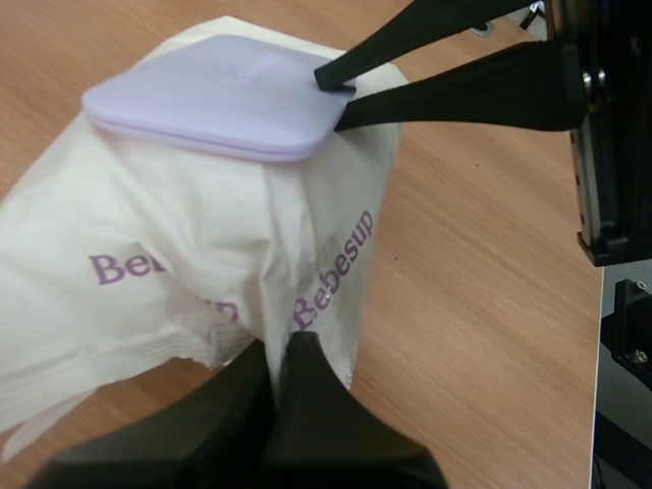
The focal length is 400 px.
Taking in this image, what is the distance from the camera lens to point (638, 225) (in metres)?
0.125

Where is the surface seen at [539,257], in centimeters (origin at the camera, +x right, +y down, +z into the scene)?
(14.8, 1.0, 28.3)

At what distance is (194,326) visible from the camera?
0.128 m

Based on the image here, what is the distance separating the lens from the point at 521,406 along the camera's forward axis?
20.5 cm

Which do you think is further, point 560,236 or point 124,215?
point 560,236

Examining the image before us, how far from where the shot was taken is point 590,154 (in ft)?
0.392

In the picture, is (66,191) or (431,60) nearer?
(66,191)

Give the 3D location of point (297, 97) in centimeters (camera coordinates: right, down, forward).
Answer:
(-1.2, -5.1, 13.8)

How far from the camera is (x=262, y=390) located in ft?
0.300

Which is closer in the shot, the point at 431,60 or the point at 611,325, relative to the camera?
the point at 611,325

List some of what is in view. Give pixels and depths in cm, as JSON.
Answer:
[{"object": "wet wipes pack", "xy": [153, 245], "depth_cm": 11.9}, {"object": "desk", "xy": [478, 295], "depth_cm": 23.9}]

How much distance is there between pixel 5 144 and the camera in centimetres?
18.3

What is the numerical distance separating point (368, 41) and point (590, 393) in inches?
9.10

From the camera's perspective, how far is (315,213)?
133 millimetres

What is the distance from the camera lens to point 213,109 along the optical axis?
0.122 meters

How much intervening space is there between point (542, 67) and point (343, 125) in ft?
0.208

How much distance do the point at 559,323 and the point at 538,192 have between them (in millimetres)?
128

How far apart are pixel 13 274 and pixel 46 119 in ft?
0.400
